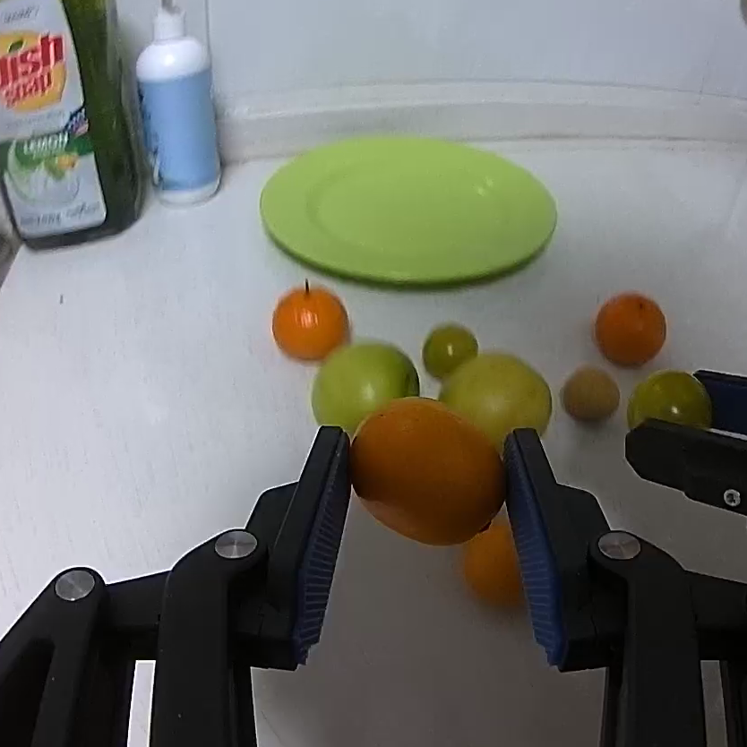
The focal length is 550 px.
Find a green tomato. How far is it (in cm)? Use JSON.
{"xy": [668, 396], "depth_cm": 15.0}
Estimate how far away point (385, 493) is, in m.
0.109
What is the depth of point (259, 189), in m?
0.449
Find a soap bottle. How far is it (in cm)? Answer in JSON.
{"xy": [176, 81], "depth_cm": 35.3}
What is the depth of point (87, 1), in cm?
27.8
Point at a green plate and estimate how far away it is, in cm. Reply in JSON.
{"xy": [399, 210], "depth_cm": 42.1}
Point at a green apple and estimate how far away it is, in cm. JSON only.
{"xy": [360, 375], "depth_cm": 22.6}
